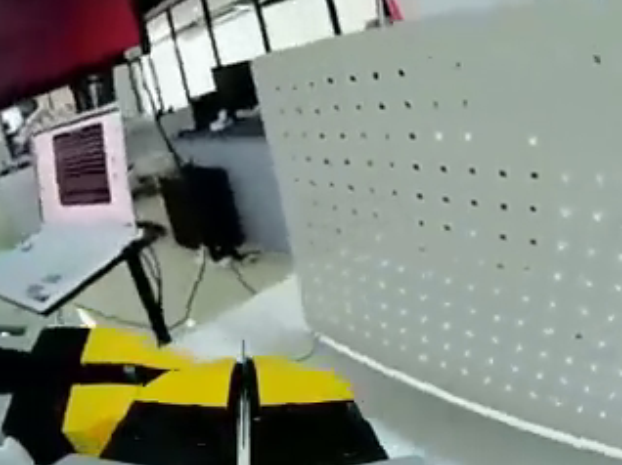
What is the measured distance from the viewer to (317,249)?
1.561 ft

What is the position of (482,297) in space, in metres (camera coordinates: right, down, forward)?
(0.150, 0.061, 0.338)

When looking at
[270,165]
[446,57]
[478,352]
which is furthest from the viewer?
[270,165]

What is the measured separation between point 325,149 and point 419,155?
106 mm

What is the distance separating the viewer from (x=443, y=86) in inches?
11.13

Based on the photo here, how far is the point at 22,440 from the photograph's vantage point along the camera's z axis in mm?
96

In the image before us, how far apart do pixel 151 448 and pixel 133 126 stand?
5.102 meters

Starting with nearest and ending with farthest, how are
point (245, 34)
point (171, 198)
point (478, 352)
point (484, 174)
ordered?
point (484, 174) < point (478, 352) < point (171, 198) < point (245, 34)

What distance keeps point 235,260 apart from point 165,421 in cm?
258.9

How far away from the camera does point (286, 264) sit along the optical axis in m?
2.470

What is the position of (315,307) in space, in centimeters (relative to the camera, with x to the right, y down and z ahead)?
(0.8, 9.7, 52.9)

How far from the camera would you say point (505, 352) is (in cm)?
33.9

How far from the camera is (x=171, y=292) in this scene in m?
2.373

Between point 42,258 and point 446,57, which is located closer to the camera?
point 446,57

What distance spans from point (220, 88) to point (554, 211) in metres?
2.817

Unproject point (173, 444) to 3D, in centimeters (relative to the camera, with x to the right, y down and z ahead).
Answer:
(-2.4, 4.1, 6.7)

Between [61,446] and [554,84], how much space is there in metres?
0.310

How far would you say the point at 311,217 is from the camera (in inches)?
18.15

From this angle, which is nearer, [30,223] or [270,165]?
[270,165]

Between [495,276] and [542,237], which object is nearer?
[542,237]

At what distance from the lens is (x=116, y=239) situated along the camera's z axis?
69.5 cm

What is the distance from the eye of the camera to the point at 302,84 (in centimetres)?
38.2

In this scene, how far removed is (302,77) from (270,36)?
434.6cm
